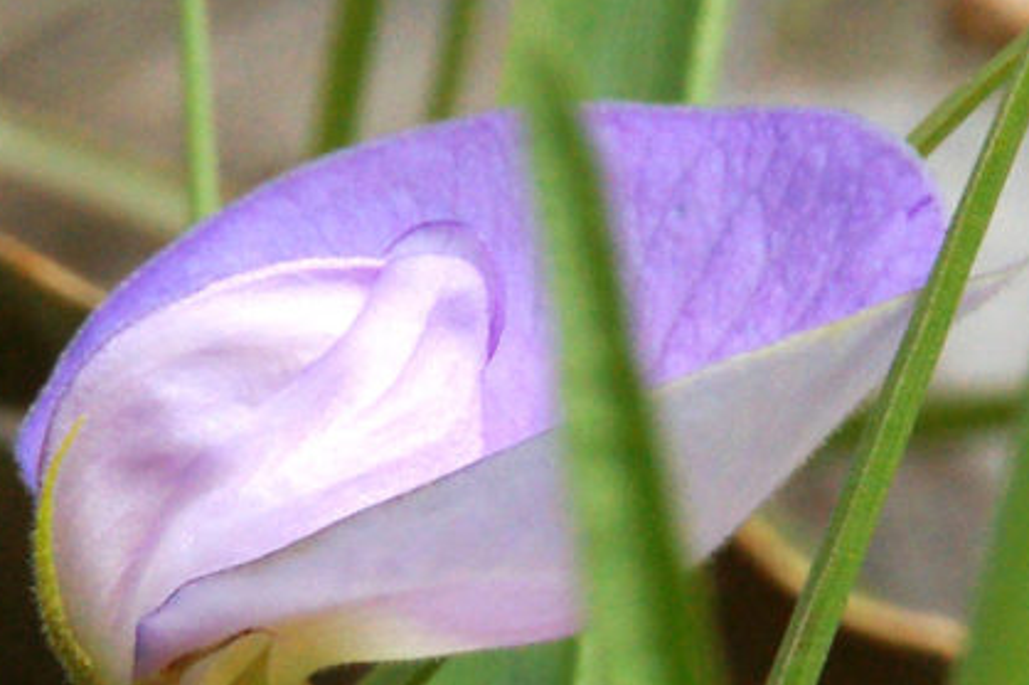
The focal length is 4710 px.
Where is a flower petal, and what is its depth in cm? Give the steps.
Location: (673, 225)
Endpoints: (92, 316), (934, 203)
Size in the image = √((934 - 92)² + (316 - 203)²) = 850 px
Physical size ≈ 2.9 cm
Distance from the camera = focal length · physical size / size in the image = 4710 · 2.9 / 850 = 16.1 cm
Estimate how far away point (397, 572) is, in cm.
15.6
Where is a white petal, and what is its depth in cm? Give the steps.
Location: (523, 526)
Endpoints: (148, 673), (892, 348)
Size in the image = √((892 - 148)² + (673 - 348)²) = 812 px
Physical size ≈ 2.7 cm
Distance from the camera = focal length · physical size / size in the image = 4710 · 2.7 / 812 = 15.7 cm
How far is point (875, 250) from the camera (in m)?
0.158
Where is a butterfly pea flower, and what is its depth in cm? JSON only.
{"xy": [414, 444], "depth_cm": 16.3}
